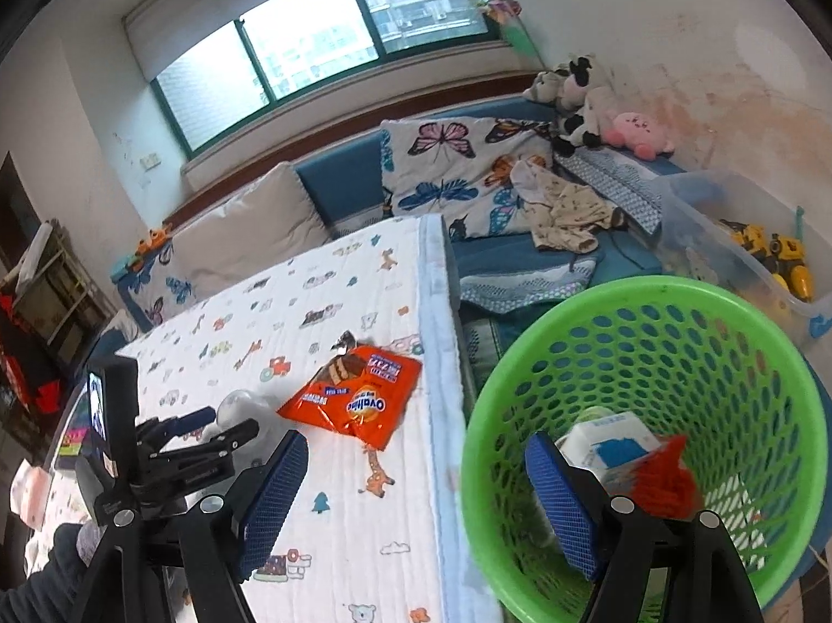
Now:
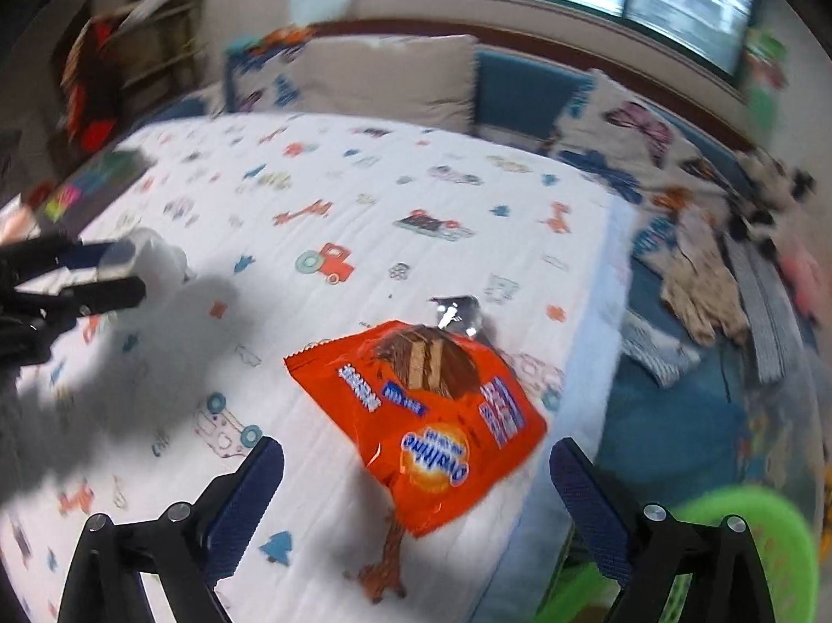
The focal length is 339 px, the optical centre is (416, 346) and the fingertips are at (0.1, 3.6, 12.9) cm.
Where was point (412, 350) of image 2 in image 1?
[329, 369]
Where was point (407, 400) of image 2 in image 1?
[338, 390]
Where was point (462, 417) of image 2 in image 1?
[365, 380]
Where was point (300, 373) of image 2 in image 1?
[287, 412]
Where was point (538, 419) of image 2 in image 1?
[413, 361]
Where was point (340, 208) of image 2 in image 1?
[267, 339]
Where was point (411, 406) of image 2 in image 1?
[341, 391]
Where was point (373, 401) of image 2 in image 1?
[323, 399]
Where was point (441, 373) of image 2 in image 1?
[346, 369]
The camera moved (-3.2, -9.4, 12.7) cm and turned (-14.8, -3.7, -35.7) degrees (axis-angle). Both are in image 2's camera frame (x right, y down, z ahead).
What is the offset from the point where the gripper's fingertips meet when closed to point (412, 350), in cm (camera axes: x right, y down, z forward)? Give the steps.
Match in image 1: (329, 369)
Lens distortion: small
With the camera's turn undone = (329, 369) rotated by (14.8, 3.7, 35.7) degrees = (378, 236)
Shift in y = 236 - 350 = -114 px
Pixels from centre = 236 - 346 = -110 px
Depth = (focal length * move down - pixels from centre * move ahead) / shift = (339 * (-9.4) - (-110) * 12.7) / (-114) = (-3186.6 - (-1397)) / (-114) = -1789.6 / (-114) = 15.7 cm
Right of the camera = (x - centre x) * depth / focal length = (412 - 416) * 15.7 / 339 = -0.2 cm
Down from the camera = (y - centre y) * depth / focal length = (350 - 346) * 15.7 / 339 = 0.2 cm
From the fingertips = (right, down, depth) - fingertips = (-0.2, 0.2, 15.7) - (0.1, 3.6, 12.9) = (-0.3, -3.4, 2.8) cm
If I closed now, would that point be between the fingertips? no
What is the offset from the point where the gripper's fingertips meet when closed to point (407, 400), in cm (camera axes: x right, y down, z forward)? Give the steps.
Match in image 1: (338, 390)
Lens distortion: small
With the camera's turn undone = (338, 390) rotated by (14.8, 3.7, 35.7) degrees = (374, 260)
Shift in y = 260 - 400 = -140 px
Pixels from centre = 260 - 346 = -86 px
Depth = (focal length * move down - pixels from centre * move ahead) / shift = (339 * (-9.4) - (-86) * 12.7) / (-140) = (-3186.6 - (-1092.2)) / (-140) = -2094.4 / (-140) = 15.0 cm
Right of the camera = (x - centre x) * depth / focal length = (407 - 416) * 15.0 / 339 = -0.4 cm
Down from the camera = (y - centre y) * depth / focal length = (400 - 346) * 15.0 / 339 = 2.4 cm
From the fingertips = (right, down, depth) - fingertips = (-0.4, 2.4, 15.0) - (0.1, 3.6, 12.9) = (-0.5, -1.2, 2.1) cm
If I closed now, would that point be between the fingertips? no
